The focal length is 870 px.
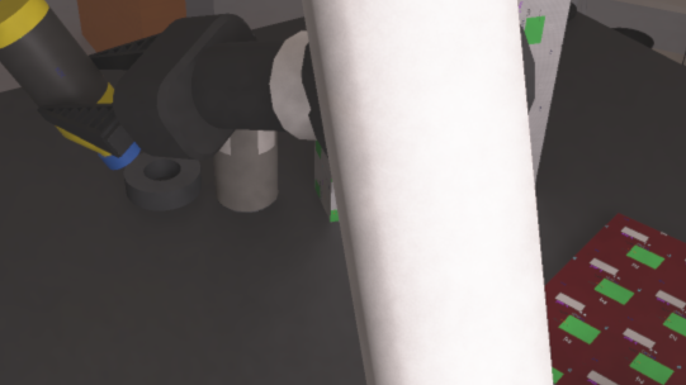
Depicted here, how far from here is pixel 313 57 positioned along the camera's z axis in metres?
0.241

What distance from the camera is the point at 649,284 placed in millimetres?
645

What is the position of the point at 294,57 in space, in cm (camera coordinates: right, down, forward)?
(-2.4, -6.8, 43.3)

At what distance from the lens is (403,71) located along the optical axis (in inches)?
8.58

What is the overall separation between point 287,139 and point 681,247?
350mm

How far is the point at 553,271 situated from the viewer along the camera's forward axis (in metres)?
0.680

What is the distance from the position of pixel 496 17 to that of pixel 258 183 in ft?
1.630

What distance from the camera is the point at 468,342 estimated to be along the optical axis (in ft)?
0.807

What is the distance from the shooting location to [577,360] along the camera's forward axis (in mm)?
584

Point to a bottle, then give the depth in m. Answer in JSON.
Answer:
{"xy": [46, 60], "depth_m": 0.577}

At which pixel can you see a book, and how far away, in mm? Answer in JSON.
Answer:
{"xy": [649, 321], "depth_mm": 615}

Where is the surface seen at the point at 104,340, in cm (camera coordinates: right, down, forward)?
(-16.7, 10.3, 60.5)

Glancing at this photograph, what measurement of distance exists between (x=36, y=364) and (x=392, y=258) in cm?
42.2

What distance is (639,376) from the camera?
57.5cm

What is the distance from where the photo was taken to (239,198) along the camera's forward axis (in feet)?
2.330
